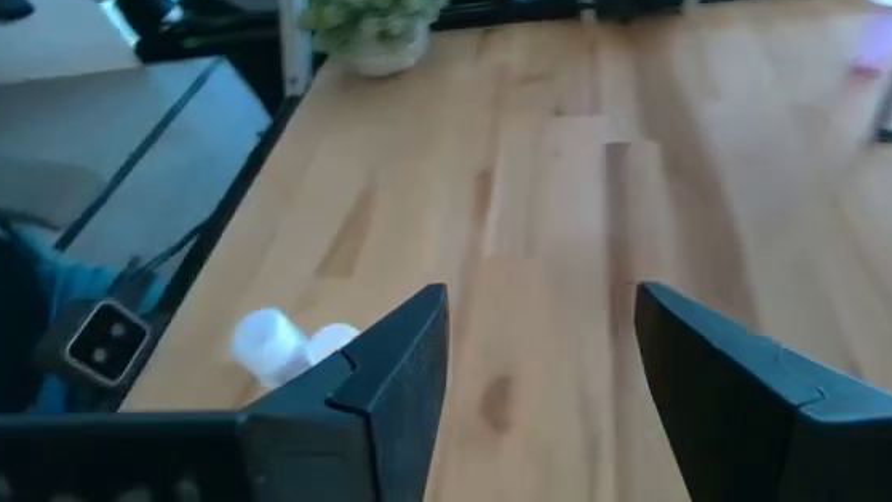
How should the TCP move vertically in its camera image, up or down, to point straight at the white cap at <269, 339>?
Down

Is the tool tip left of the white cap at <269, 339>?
Nope

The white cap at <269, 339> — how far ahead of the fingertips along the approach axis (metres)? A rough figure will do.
Approximately 0.14 metres

